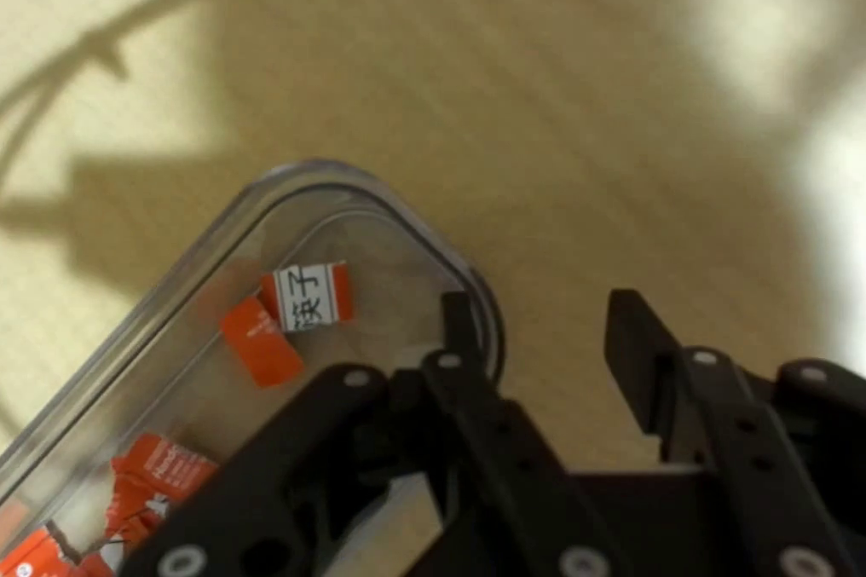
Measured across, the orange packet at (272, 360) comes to 15 mm.
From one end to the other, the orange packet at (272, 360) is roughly 28 mm.
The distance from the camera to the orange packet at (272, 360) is 198 mm.
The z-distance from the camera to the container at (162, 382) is 210 mm.
